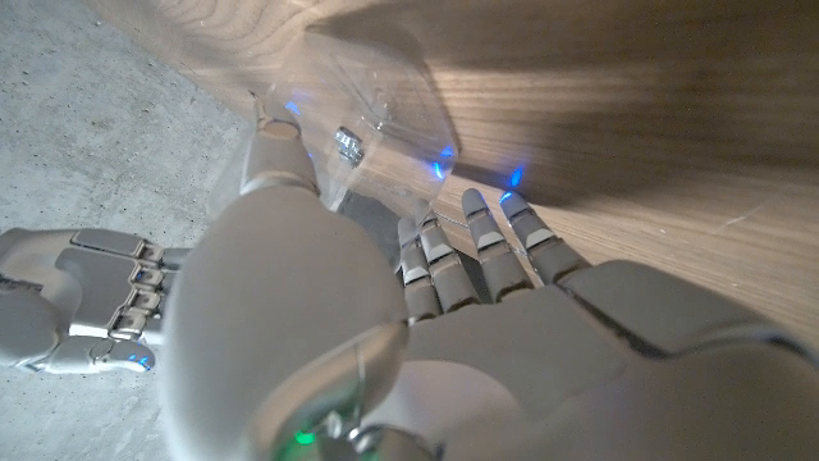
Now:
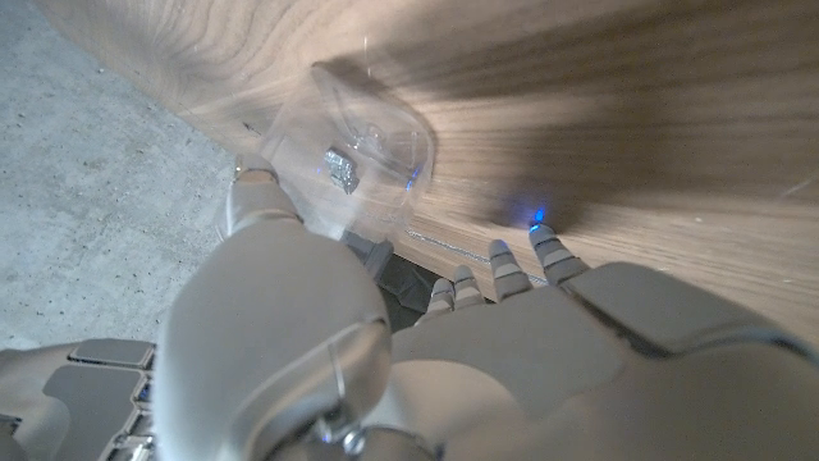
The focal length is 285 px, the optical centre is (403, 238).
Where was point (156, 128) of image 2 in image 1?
[159, 86]
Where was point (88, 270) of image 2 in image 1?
[108, 228]
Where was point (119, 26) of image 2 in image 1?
out of view
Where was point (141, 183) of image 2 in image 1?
[149, 143]
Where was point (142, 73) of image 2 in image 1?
[143, 32]
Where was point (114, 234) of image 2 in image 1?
[128, 194]
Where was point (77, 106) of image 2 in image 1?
[78, 63]
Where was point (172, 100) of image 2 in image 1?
[174, 59]
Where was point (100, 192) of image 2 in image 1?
[110, 152]
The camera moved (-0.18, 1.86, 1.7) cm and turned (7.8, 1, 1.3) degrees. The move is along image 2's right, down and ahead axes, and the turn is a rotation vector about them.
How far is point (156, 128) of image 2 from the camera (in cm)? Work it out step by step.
Same point in image 1: (159, 86)
Lens distortion: small, but non-square pixels can throw off triangulation
Estimated depth ≈ 68.3 cm
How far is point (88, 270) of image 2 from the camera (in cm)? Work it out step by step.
Same point in image 1: (108, 228)
Lens distortion: small
Without the rotation = (108, 228) rotated by (-7.8, -1, -1.3) degrees = (96, 274)
Disparity in x = 96 − 88 = 8 px, too small to triangulate
Estimated depth ≈ 67.5 cm
